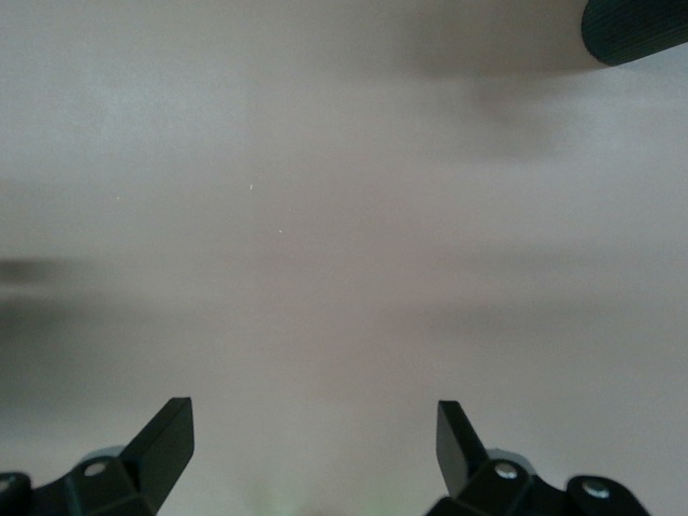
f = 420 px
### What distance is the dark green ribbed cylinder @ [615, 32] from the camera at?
43.2 centimeters.

